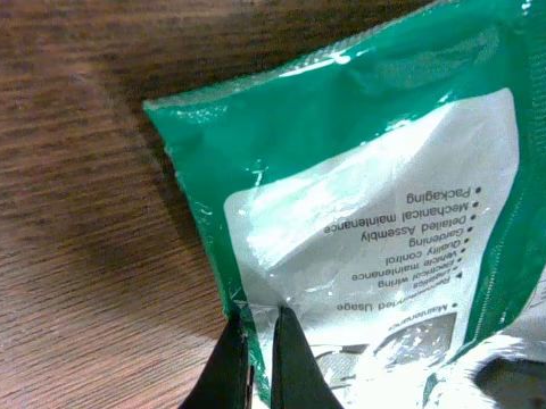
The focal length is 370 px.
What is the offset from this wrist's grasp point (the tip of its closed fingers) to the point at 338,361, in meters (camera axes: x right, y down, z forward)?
(0.026, 0.013, 0.017)

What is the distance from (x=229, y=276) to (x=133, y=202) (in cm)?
2.9

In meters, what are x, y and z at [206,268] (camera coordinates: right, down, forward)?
(-0.014, 0.014, 0.079)

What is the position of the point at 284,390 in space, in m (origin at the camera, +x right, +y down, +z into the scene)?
(0.002, 0.030, 0.060)

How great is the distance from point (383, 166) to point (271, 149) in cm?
2.8

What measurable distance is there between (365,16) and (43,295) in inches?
2.93

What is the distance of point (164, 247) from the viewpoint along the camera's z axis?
2.76 inches

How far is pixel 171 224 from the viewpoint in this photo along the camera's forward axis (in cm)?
6.8

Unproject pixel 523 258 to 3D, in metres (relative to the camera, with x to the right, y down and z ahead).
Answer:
(0.083, 0.018, 0.127)

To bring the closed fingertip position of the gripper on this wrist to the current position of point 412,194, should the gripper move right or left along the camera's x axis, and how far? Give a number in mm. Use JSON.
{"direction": "right", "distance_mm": 39}

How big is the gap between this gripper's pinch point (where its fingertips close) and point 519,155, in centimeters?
8.4

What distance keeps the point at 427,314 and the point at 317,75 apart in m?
0.090

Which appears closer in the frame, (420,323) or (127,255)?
(127,255)

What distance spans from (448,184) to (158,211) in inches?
2.71

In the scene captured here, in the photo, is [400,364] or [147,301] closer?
[147,301]

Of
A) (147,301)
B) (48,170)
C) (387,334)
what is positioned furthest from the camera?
(387,334)

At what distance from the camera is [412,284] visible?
0.107 meters

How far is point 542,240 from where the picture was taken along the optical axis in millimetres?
125

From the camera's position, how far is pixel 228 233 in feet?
0.246

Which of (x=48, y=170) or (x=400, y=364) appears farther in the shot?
(x=400, y=364)

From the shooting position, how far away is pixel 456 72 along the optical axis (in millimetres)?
76

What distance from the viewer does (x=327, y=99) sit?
0.066m

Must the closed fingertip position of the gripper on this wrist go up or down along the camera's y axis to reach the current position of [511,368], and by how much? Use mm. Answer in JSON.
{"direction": "down", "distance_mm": 27}

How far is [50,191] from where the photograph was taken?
0.053m

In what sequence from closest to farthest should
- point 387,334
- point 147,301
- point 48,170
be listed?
point 48,170 < point 147,301 < point 387,334

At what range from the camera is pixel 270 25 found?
56 millimetres
